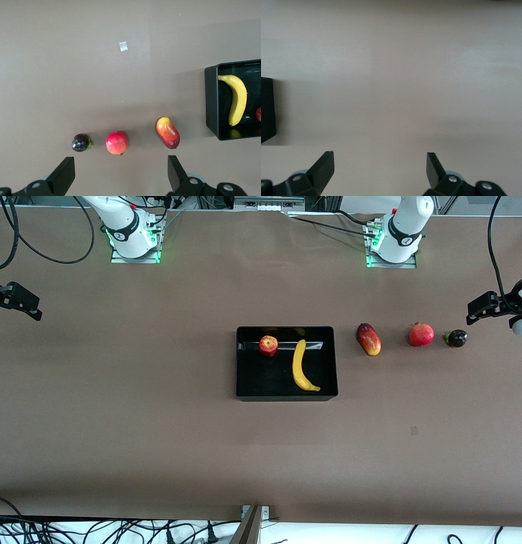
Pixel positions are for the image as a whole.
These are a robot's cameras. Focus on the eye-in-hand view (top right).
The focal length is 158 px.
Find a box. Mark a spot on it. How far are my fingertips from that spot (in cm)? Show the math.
Where the fingertips would meet: pixel (381, 156), depth ≈ 16.4 cm
Box: pixel (267, 110), depth ≈ 54.7 cm
Ahead = object depth - fingertip depth = 54.7 - 16.4 = 38.3 cm
Right of the fingertips ≈ -42.7 cm
Down from the fingertips ≈ -1.7 cm
Straight-line distance = √(ahead² + right² + down²) = √(38.3² + (-42.7)² + (-1.7)²) = 57.4 cm
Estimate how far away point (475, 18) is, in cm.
56.5
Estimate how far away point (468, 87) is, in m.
0.59
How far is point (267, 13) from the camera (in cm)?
56.0
